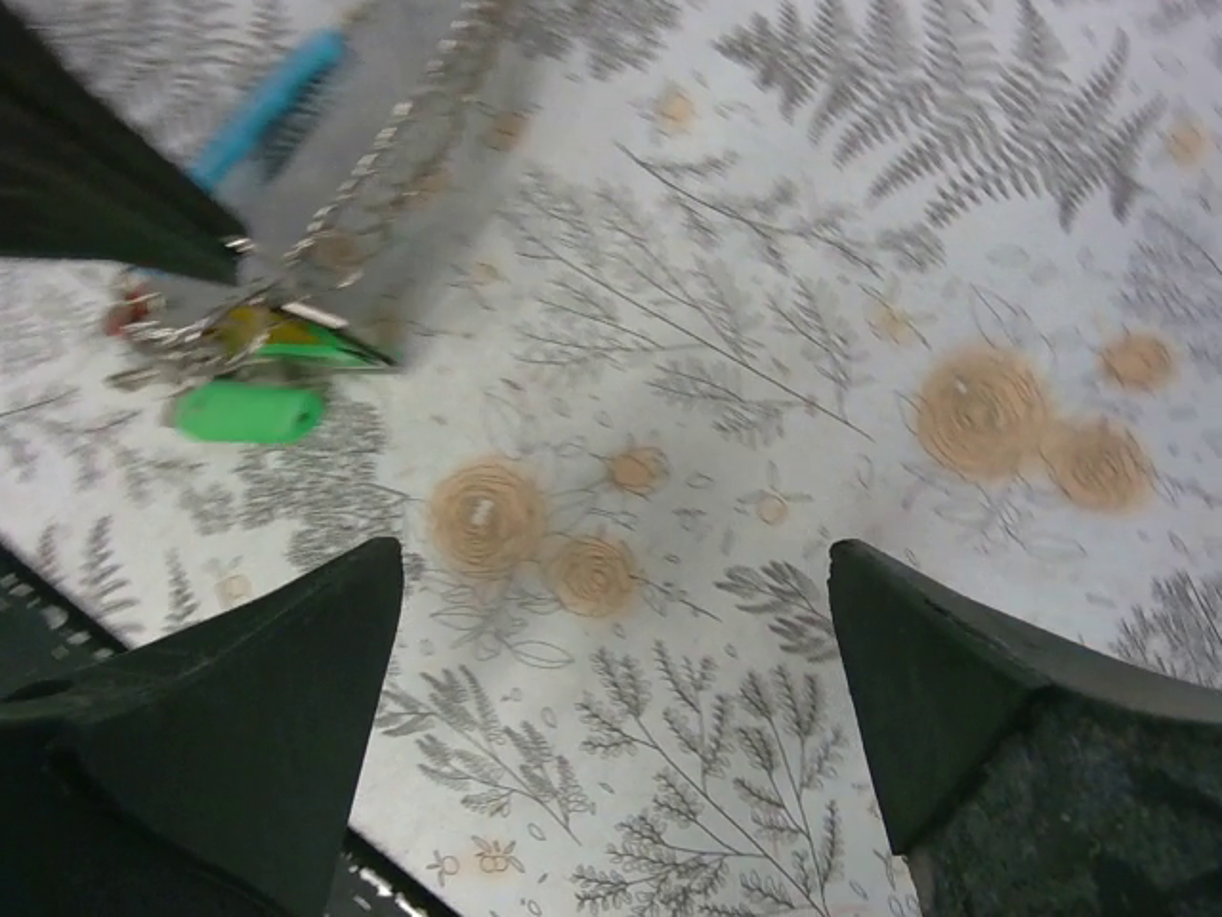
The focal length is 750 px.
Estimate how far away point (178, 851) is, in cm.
7.5
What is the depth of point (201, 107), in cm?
28.1
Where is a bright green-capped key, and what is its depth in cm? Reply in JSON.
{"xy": [222, 411], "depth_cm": 25.4}
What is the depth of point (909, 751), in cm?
10.9
